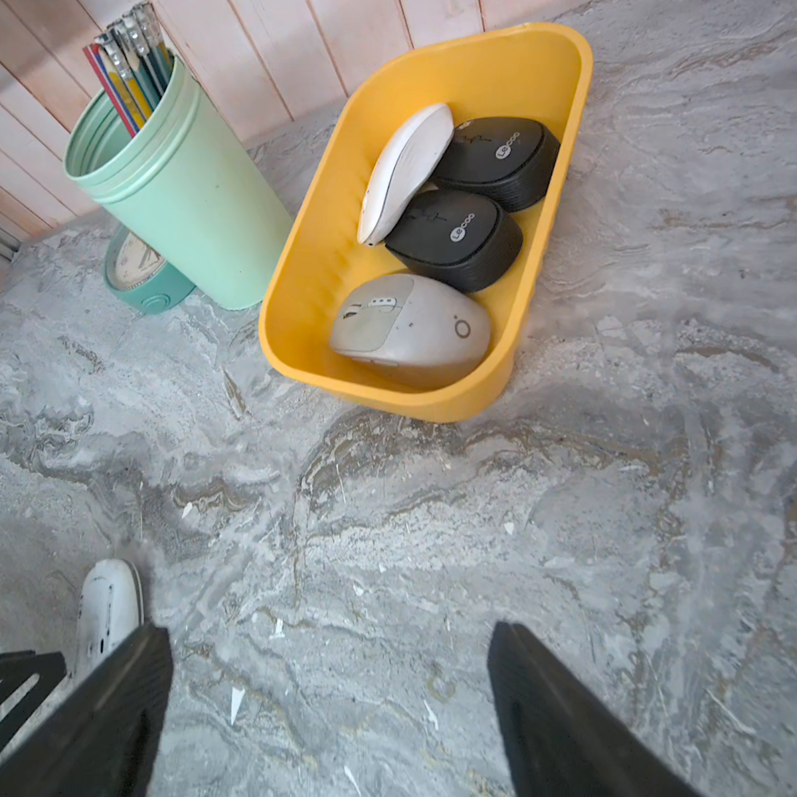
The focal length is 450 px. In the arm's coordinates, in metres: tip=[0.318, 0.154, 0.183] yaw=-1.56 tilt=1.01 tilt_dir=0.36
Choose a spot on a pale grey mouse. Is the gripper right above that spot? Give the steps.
Pale grey mouse: pixel (411, 327)
Spot straight below the gripper: (492, 638)
Error right in the picture ~ -0.016 m
Error up in the picture ~ 0.156 m
Picture right, in the arm's axes = (cos(yaw), sin(yaw)) = (cos(-1.56), sin(-1.56)) = (0.011, -1.000)
Picture up, in the arm's axes = (-sin(yaw), cos(yaw)) = (1.000, 0.011)
Move = error right * picture right + error up * picture up = -0.016 * (0.011, -1.000) + 0.156 * (1.000, 0.011) = (0.156, 0.018) m
Target = tip + move = (0.318, 0.154) + (0.156, 0.018) = (0.474, 0.172) m
Length of the move = sqrt(0.156**2 + 0.018**2) = 0.157 m
Lined up (within 0.02 m)? 0.157 >= 0.02, so no
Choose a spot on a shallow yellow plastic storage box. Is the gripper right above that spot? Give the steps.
Shallow yellow plastic storage box: pixel (453, 407)
Spot straight below the gripper: (492, 638)
Error right in the picture ~ 0.004 m
Error up in the picture ~ 0.102 m
Picture right, in the arm's axes = (cos(yaw), sin(yaw)) = (cos(-1.56), sin(-1.56)) = (0.011, -1.000)
Picture up, in the arm's axes = (-sin(yaw), cos(yaw)) = (1.000, 0.011)
Move = error right * picture right + error up * picture up = 0.004 * (0.011, -1.000) + 0.102 * (1.000, 0.011) = (0.102, -0.003) m
Target = tip + move = (0.318, 0.154) + (0.102, -0.003) = (0.420, 0.151) m
Length of the move = sqrt(0.102**2 + (-0.003)**2) = 0.102 m
Lined up (within 0.02 m)? 0.102 >= 0.02, so no
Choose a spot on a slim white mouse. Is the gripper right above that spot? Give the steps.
Slim white mouse: pixel (401, 173)
Spot straight below the gripper: (492, 638)
Error right in the picture ~ -0.013 m
Error up in the picture ~ 0.271 m
Picture right, in the arm's axes = (cos(yaw), sin(yaw)) = (cos(-1.56), sin(-1.56)) = (0.011, -1.000)
Picture up, in the arm's axes = (-sin(yaw), cos(yaw)) = (1.000, 0.011)
Move = error right * picture right + error up * picture up = -0.013 * (0.011, -1.000) + 0.271 * (1.000, 0.011) = (0.271, 0.016) m
Target = tip + move = (0.318, 0.154) + (0.271, 0.016) = (0.589, 0.170) m
Length of the move = sqrt(0.271**2 + 0.016**2) = 0.271 m
Lined up (within 0.02 m)? 0.271 >= 0.02, so no
